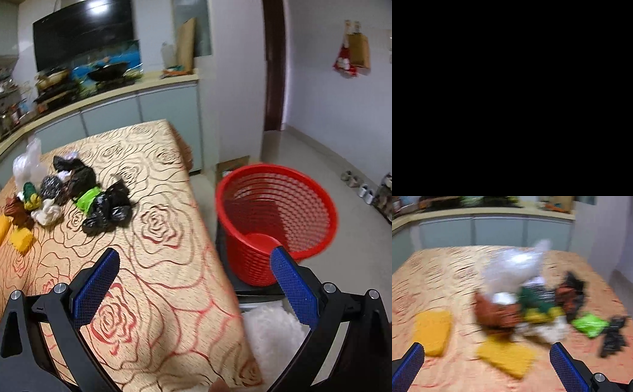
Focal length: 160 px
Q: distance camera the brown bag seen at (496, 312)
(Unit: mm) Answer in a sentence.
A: The depth of the brown bag seen at (496, 312) is 191 mm.
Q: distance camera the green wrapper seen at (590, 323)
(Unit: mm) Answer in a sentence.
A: The depth of the green wrapper seen at (590, 323) is 252 mm.
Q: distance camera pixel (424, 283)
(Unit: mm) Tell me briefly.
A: The depth of pixel (424, 283) is 339 mm.
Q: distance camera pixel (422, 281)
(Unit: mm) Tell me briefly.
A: The depth of pixel (422, 281) is 345 mm.
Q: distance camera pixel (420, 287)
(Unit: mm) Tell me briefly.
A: The depth of pixel (420, 287) is 325 mm.
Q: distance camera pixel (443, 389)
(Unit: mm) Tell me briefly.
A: The depth of pixel (443, 389) is 156 mm.
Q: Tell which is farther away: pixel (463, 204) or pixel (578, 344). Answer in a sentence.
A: Of pixel (463, 204) and pixel (578, 344), the one with the larger depth is pixel (463, 204).
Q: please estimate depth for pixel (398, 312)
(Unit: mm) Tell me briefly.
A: The camera's distance to pixel (398, 312) comes out to 252 mm.
